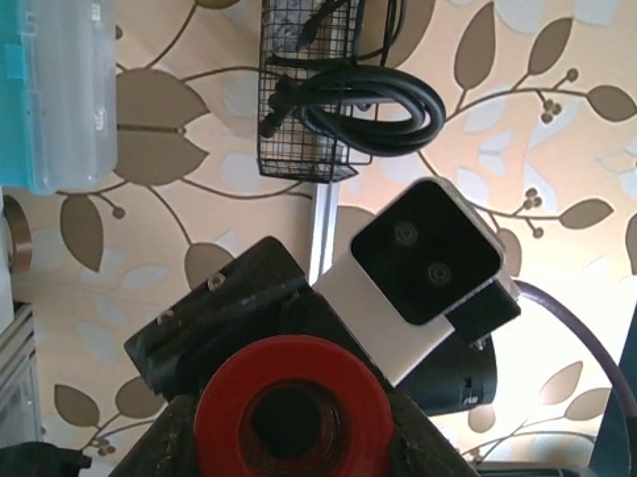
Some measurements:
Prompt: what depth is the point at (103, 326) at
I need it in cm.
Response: ~75.0cm

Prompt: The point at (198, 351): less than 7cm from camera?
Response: No

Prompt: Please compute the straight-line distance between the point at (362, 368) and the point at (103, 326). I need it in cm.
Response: ~75.1cm

